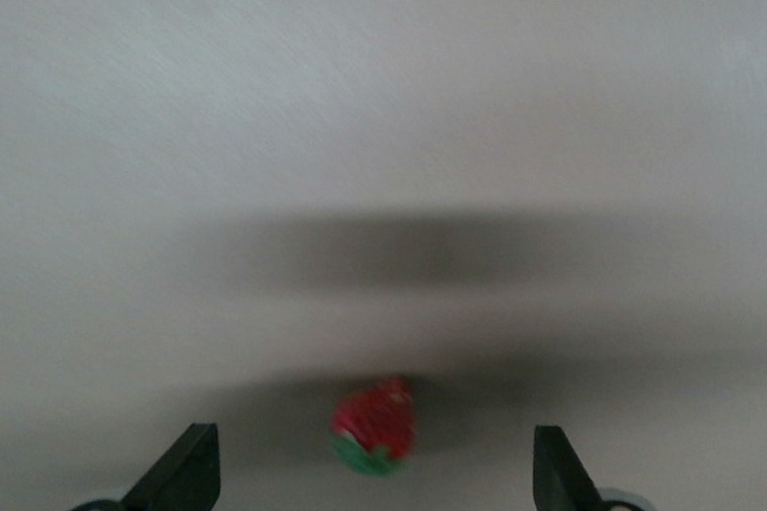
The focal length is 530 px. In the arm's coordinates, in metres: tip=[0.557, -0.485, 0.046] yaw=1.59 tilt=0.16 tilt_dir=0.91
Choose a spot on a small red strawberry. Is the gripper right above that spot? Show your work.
Small red strawberry: pixel (374, 422)
Where the gripper would land: (369, 365)
Error right in the image: about 0.000 m
Error up in the image: about -0.013 m
Image right, in the arm's axes = (cos(yaw), sin(yaw)) = (cos(1.59), sin(1.59)) = (-0.019, 1.000)
Image up, in the arm's axes = (-sin(yaw), cos(yaw)) = (-1.000, -0.019)
Move = error right * image right + error up * image up = 0.000 * (-0.019, 1.000) + (-0.013) * (-1.000, -0.019) = (0.013, 0.000) m
Goal = tip + move = (0.557, -0.485) + (0.013, 0.000) = (0.570, -0.485) m
Distance to move = sqrt(0.013^2 + 0.000^2) = 0.013 m
Lined up (within 0.02 m)? 0.013 < 0.02, so yes
